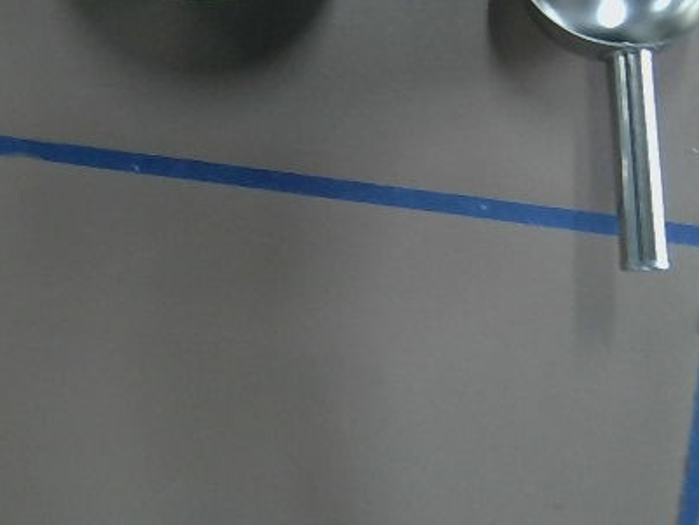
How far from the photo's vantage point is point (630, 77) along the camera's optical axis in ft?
1.115

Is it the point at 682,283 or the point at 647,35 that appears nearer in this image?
the point at 647,35

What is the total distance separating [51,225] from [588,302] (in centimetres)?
26.3

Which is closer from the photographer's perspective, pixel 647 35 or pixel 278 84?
pixel 647 35

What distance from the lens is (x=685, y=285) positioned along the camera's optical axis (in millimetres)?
392

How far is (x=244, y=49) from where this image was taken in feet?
1.266

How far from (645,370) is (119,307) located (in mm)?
257

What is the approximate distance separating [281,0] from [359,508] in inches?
9.81

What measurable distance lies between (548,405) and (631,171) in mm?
124

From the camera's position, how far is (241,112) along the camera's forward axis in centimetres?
38.8

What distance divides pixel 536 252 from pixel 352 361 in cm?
10.3

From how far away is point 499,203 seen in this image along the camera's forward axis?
390 mm

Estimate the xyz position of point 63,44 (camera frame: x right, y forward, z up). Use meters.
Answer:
(-0.139, 0.386, 0.106)

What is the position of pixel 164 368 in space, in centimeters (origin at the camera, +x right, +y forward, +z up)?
(-9.0, 39.6, -5.1)

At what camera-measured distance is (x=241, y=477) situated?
0.400m

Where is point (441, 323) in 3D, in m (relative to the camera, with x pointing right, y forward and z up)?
(0.045, 0.394, -0.029)

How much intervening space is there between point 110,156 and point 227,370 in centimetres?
11.9

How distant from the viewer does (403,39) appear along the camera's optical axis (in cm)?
38.5

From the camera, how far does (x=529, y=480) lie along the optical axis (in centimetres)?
39.9

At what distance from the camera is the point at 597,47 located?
1.123ft

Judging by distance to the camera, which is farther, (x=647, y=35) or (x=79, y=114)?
(x=79, y=114)
